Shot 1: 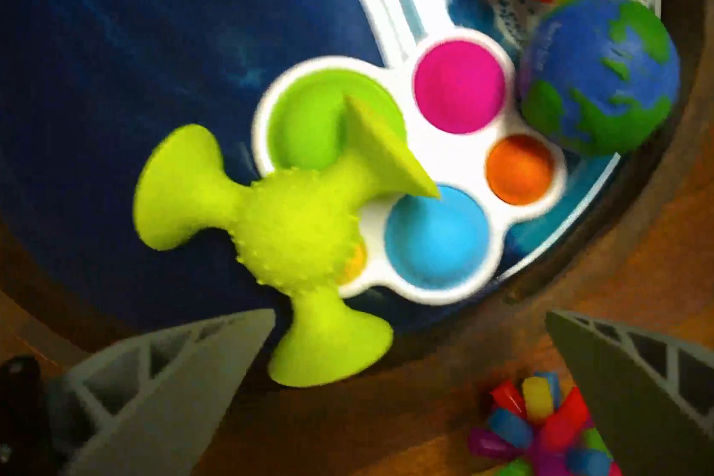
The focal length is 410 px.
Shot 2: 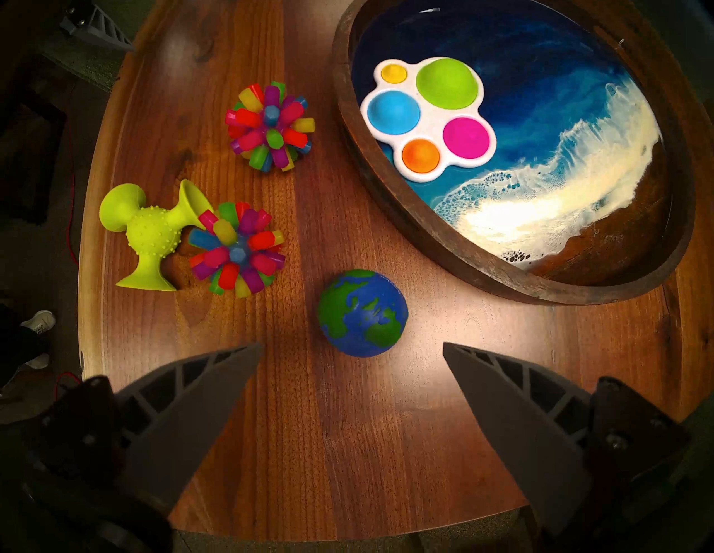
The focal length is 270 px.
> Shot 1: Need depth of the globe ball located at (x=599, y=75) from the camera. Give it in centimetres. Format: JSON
{"answer_cm": 14.0}
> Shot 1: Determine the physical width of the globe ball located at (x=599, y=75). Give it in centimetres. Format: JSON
{"answer_cm": 6.0}
